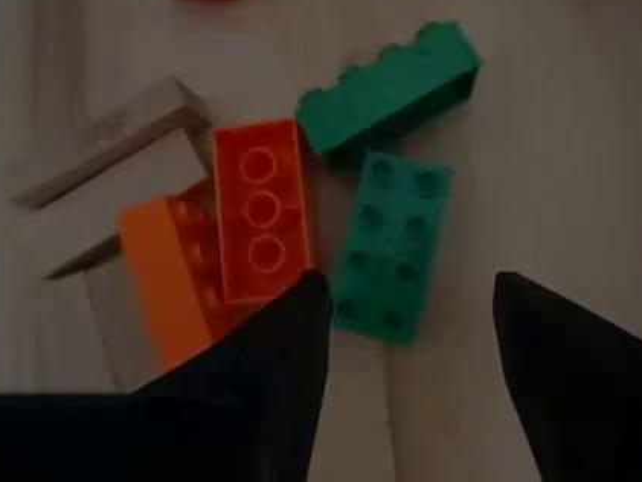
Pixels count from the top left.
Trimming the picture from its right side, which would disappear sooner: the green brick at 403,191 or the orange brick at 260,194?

the green brick

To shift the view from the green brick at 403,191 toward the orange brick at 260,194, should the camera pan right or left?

left

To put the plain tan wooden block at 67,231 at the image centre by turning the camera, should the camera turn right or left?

left

